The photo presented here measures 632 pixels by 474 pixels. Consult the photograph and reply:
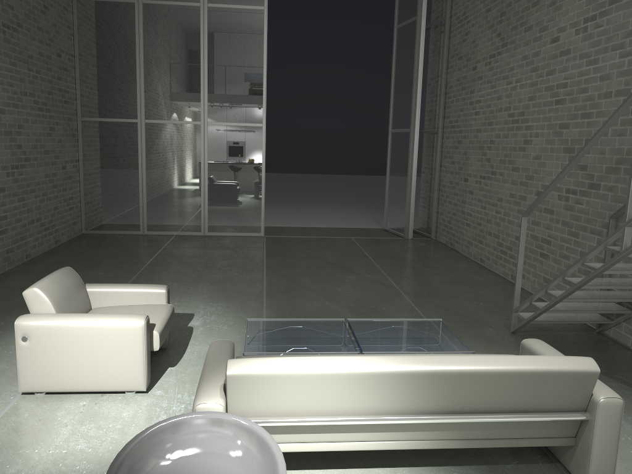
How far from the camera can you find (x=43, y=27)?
7972 millimetres

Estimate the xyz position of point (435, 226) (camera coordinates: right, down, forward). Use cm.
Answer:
(226, -20, 1034)

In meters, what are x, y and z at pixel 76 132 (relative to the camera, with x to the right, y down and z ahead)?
(-4.13, -1.80, 9.42)

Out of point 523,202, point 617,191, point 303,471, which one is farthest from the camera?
point 523,202

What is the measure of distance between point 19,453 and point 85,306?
1386 millimetres

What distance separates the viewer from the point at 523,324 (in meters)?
4.94

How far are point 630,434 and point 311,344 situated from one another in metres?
2.12

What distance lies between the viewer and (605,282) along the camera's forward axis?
14.0 feet

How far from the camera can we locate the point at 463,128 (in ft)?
29.7

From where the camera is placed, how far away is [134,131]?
957 cm

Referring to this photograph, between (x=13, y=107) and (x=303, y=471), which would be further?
(x=13, y=107)

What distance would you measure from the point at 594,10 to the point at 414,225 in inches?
238

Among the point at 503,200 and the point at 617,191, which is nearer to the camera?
the point at 617,191

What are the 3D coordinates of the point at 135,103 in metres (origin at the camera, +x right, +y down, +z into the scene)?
(-3.13, -2.31, 9.49)

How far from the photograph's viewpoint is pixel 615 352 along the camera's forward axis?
476cm

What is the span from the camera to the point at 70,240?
9.12m

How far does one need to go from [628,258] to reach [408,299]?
2.24m

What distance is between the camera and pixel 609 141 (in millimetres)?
5206

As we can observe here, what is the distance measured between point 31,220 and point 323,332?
5379 millimetres

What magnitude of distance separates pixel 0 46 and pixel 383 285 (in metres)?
5.54

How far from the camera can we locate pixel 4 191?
684 cm

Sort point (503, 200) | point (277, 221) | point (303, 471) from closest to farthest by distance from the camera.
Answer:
1. point (303, 471)
2. point (503, 200)
3. point (277, 221)
